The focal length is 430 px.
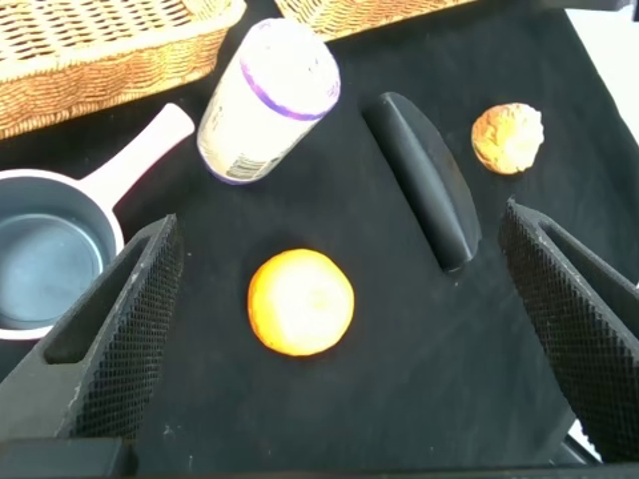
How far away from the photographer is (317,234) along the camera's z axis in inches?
13.88

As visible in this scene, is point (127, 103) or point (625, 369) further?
point (127, 103)

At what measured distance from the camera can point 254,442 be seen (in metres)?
0.286

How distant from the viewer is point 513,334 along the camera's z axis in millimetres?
436

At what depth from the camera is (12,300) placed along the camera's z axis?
0.790ft

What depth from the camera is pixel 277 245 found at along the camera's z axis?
33.3 centimetres

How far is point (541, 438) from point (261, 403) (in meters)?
0.293

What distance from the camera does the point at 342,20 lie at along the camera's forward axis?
16.01 inches

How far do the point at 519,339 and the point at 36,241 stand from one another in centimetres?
42.9

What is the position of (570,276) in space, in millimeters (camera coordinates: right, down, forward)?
(53, 8, 93)

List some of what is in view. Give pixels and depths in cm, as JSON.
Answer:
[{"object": "orange", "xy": [301, 302], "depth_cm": 28.2}]

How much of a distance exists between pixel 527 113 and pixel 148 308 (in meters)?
0.485

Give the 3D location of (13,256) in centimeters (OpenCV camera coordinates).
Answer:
(-18.1, 1.0, 24.7)

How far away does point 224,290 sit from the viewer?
30.4cm

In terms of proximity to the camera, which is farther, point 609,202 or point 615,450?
point 609,202

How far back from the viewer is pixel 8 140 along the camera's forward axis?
0.265 metres

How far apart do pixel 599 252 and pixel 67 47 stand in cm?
61.4

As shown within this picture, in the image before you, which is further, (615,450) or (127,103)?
(127,103)
